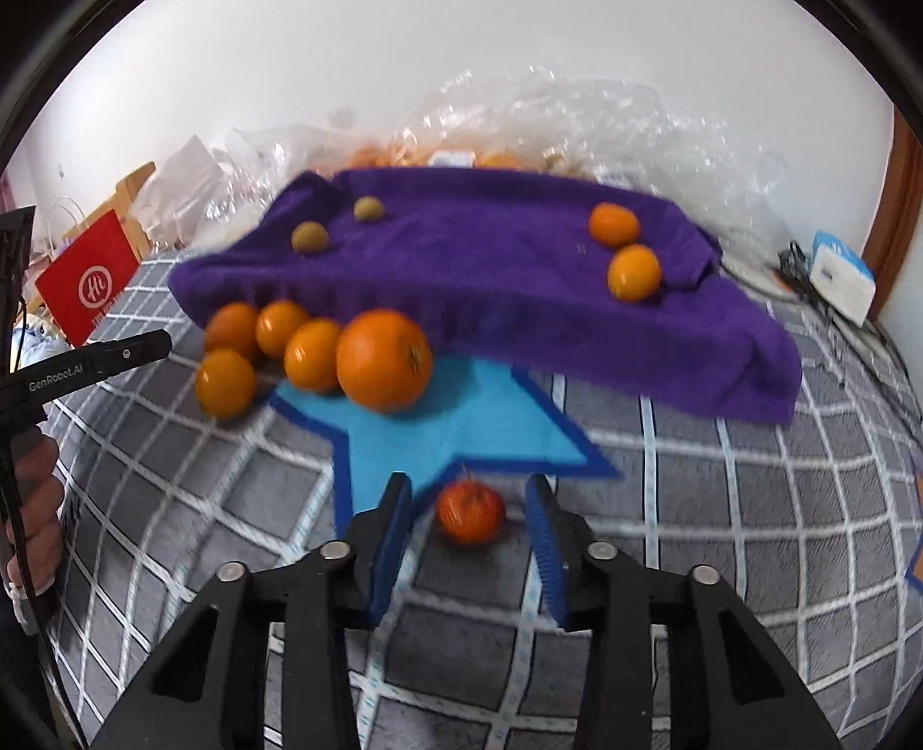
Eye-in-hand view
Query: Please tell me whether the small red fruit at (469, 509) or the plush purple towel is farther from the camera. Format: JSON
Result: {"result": "plush purple towel"}
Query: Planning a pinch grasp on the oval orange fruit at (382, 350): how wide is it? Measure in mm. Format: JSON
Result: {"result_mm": 39}
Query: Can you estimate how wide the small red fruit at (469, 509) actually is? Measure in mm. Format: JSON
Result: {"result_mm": 23}
